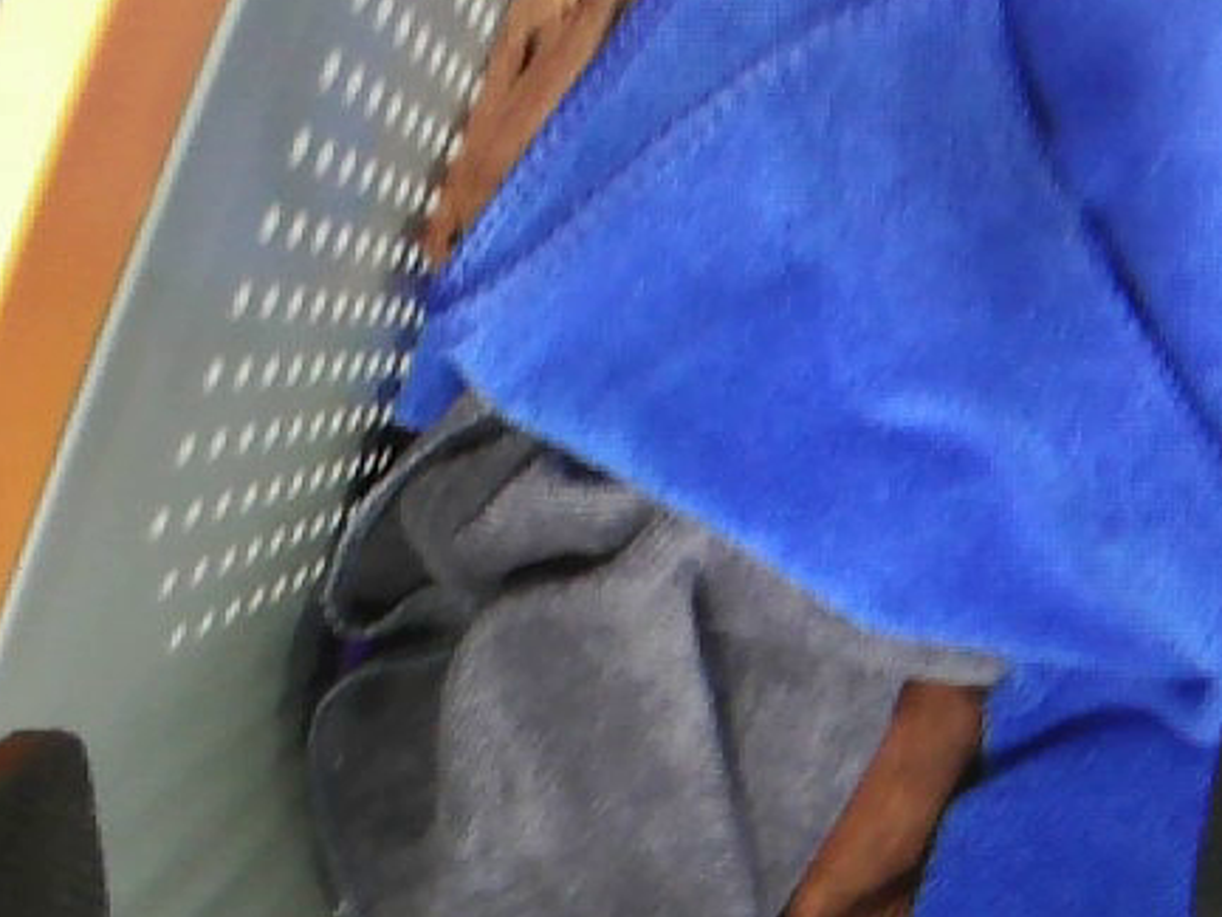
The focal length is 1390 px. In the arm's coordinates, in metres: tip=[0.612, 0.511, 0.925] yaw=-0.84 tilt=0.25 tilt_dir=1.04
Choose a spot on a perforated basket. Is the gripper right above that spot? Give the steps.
Perforated basket: pixel (275, 410)
Going straight down, the gripper lands at: (686, 573)
Offset right in the image ≈ -0.060 m
Offset up in the image ≈ 0.027 m
Image right, in the arm's axes = (cos(yaw), sin(yaw)) = (cos(-0.84), sin(-0.84)) = (0.667, -0.745)
Image up, in the arm's axes = (-sin(yaw), cos(yaw)) = (0.745, 0.667)
Move = offset right × image right + offset up × image up = -0.060 × (0.667, -0.745) + 0.027 × (0.745, 0.667) = (-0.020, 0.063) m
New position = tip + move = (0.612, 0.511) + (-0.020, 0.063) = (0.592, 0.574) m
Length of the move = √((-0.020)² + 0.063²) = 0.066 m
Lined up (within 0.02 m)? 0.066 ≥ 0.02, so no
